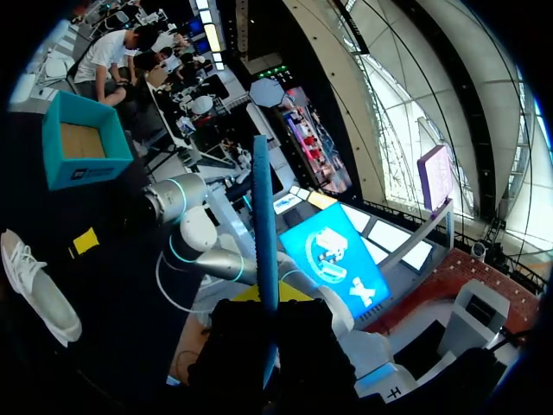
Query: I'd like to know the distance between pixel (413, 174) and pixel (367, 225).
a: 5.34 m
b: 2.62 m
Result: b
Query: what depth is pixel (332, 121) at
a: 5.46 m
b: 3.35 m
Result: a
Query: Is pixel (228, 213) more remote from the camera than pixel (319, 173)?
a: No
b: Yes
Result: a
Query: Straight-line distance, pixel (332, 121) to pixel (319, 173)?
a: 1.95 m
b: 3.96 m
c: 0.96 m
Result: a
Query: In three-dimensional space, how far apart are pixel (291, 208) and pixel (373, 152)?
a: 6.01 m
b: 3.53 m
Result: b
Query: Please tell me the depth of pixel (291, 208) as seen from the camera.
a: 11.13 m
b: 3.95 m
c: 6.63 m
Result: c
